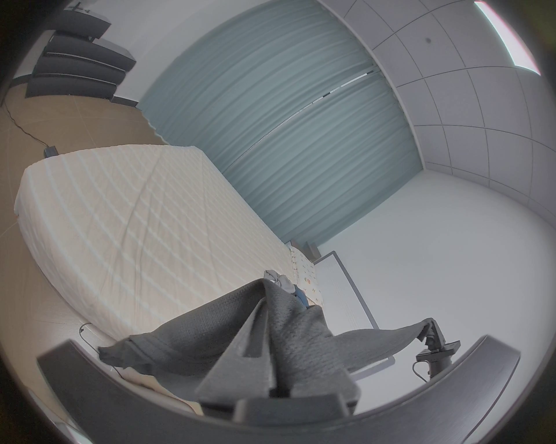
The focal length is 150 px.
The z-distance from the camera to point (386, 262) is 1.32 meters.
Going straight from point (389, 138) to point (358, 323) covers 2.26 meters.
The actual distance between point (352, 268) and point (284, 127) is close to 1.80 meters.
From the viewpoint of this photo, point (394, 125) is 1.51 meters away.
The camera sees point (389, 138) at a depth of 1.60 meters.
